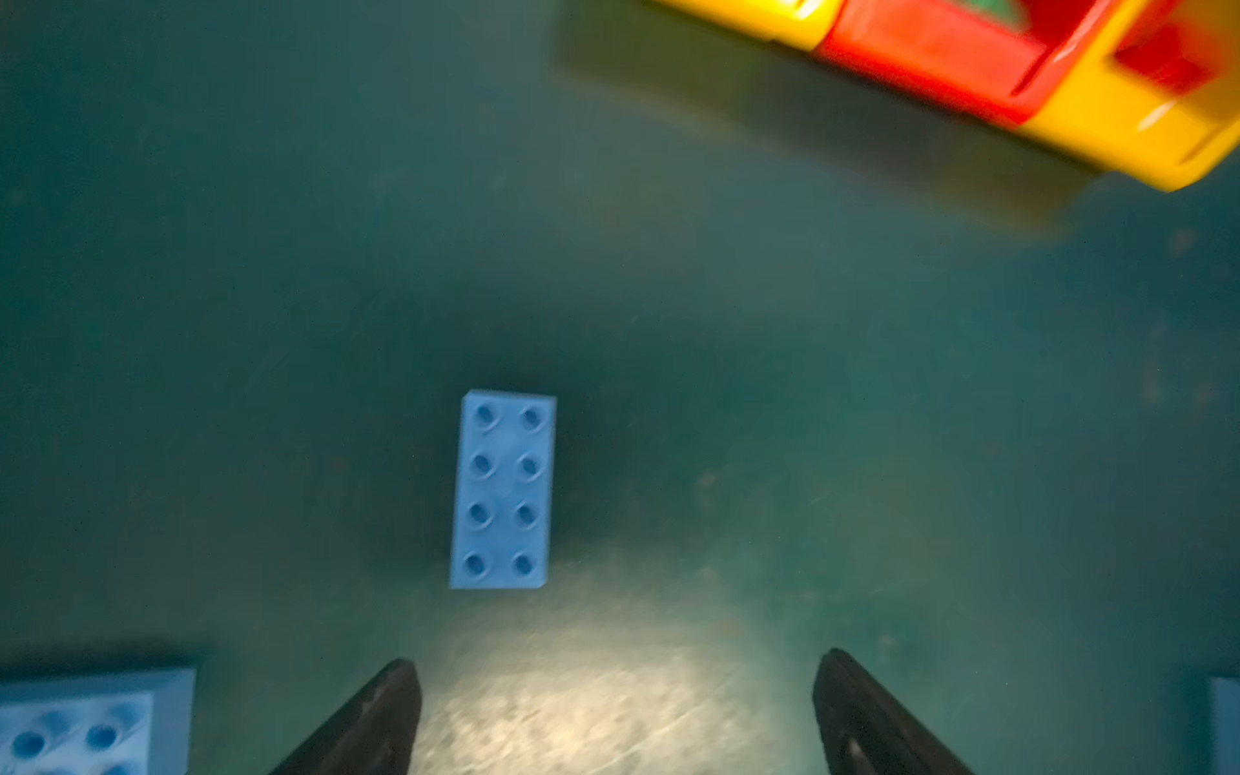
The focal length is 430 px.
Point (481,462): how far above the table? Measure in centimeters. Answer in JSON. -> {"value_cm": 1.9}
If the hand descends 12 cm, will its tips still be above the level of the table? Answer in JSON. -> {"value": false}
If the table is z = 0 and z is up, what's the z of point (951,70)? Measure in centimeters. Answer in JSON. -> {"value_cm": 3.6}
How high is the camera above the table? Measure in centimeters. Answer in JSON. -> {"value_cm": 18.0}
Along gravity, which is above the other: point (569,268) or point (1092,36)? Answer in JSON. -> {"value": "point (1092,36)"}
